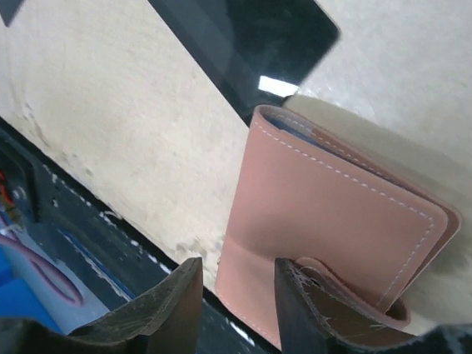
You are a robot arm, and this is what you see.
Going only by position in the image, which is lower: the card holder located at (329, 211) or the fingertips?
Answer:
The fingertips are lower in the image.
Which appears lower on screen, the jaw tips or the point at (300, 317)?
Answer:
In the photo, the point at (300, 317) appears lower than the jaw tips.
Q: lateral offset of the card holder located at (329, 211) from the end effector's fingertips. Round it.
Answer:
That's 3 centimetres right.
